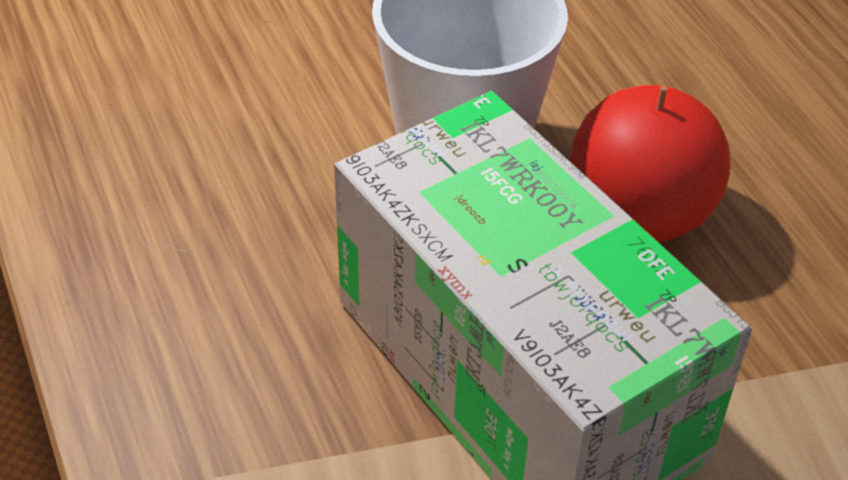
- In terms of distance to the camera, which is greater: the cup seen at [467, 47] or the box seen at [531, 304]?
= cup
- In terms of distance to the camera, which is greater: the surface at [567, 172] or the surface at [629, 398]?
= surface at [567, 172]
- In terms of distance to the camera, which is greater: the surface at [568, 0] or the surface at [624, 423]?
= surface at [568, 0]
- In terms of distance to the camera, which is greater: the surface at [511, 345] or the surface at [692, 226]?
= surface at [692, 226]
